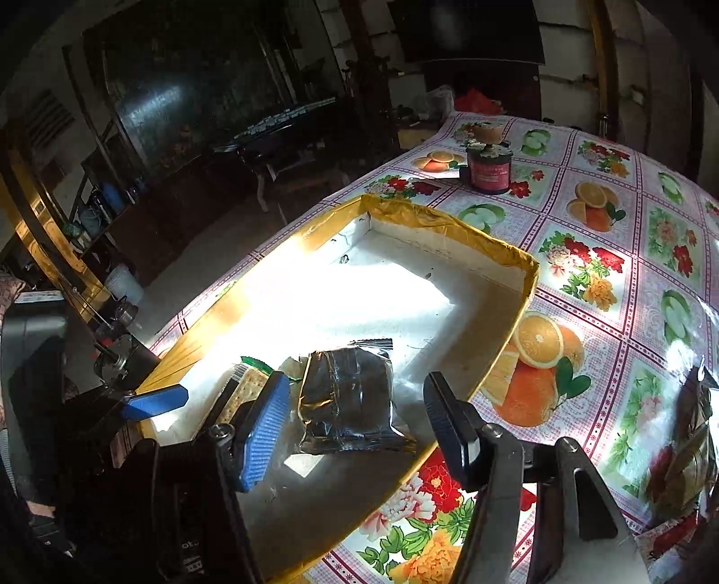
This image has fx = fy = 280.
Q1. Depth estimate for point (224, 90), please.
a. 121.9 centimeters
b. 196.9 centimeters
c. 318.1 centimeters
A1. b

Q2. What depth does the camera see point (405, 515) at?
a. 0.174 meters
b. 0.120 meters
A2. b

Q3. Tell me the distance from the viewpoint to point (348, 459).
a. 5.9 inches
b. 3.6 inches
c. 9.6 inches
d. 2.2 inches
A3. a

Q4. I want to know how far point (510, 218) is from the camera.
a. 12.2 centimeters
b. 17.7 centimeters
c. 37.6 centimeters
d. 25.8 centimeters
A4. d

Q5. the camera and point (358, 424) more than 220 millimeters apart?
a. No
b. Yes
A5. a

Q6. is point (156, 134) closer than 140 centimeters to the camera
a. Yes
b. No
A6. b

